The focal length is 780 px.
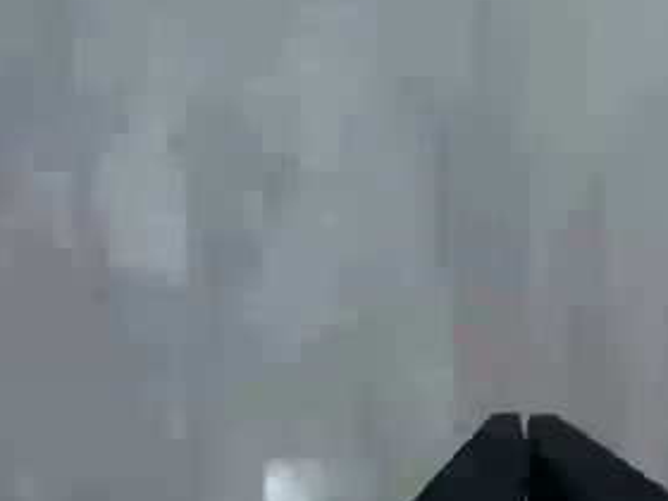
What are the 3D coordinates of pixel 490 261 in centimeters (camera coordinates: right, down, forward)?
(3.7, 0.3, 17.9)

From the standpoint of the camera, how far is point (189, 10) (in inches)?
8.15

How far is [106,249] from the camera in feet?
0.593

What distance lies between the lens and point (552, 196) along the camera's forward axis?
0.185 metres

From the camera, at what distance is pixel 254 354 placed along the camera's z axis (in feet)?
0.560

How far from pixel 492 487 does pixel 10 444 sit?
12.0 cm

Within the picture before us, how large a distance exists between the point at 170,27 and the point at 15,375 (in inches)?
3.61

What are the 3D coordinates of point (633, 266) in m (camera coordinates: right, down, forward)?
(0.072, 0.003, 0.178)

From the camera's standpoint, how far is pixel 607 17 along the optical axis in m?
0.207

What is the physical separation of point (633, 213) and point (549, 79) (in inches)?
1.65

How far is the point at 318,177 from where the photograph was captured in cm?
18.8

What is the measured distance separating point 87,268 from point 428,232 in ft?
0.248

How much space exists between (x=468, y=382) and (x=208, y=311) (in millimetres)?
59

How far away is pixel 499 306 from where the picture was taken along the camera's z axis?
17.4 cm

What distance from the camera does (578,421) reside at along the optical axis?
0.163 m

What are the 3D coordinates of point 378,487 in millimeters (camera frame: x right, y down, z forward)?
(9, 50, 158)

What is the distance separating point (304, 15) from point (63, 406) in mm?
111

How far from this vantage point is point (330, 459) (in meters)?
0.161
